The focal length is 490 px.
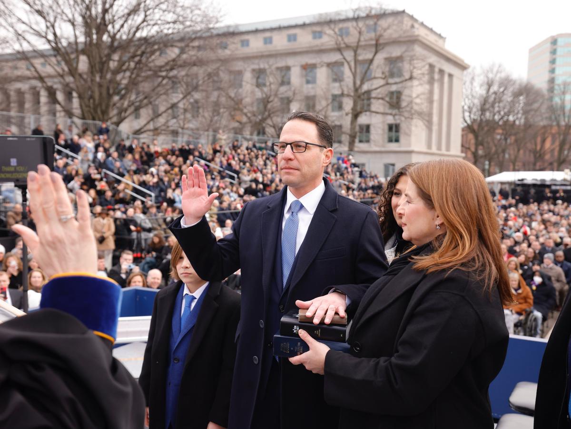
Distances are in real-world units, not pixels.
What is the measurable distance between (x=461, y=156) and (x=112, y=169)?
52.9 m

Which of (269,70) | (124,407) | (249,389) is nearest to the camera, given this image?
(124,407)

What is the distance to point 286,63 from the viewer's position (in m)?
53.3

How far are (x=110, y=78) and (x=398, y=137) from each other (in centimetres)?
3292

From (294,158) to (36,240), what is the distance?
1.57 meters

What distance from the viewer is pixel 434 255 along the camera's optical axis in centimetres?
179

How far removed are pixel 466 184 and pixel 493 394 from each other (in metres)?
3.67

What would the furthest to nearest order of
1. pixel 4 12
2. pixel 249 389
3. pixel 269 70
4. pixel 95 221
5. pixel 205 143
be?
pixel 269 70 → pixel 205 143 → pixel 4 12 → pixel 95 221 → pixel 249 389

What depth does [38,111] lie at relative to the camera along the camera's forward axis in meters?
28.4

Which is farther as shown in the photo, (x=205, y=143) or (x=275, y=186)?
(x=205, y=143)

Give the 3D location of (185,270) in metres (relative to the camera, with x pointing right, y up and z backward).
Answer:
(-0.62, -0.35, -3.03)

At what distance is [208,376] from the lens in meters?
2.80

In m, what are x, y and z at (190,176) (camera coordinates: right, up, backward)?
(-0.47, 0.19, -2.42)

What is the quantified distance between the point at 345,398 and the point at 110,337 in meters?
0.93

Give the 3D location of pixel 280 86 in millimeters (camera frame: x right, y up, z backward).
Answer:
(-474, 12119, -46281)

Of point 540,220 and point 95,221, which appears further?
point 540,220

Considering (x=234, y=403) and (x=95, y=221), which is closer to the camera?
(x=234, y=403)

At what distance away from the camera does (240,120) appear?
41.7 meters

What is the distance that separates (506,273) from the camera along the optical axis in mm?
1843

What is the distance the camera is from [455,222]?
1.81 meters

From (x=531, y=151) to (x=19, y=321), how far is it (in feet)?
237

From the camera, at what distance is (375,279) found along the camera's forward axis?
7.98 ft

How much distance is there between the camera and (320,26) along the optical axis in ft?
155
